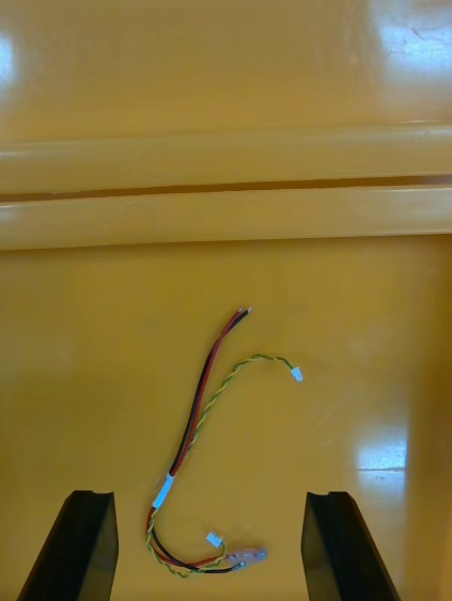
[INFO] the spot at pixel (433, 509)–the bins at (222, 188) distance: 22.6 cm
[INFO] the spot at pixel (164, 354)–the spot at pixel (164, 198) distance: 10.4 cm
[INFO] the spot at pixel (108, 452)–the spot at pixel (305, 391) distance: 11.1 cm
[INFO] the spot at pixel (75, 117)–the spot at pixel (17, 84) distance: 2.7 cm
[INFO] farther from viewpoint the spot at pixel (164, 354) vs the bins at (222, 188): The spot at pixel (164, 354)
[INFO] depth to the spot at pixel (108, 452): 22.8 cm
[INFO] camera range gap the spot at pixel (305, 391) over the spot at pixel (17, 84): 4.4 cm
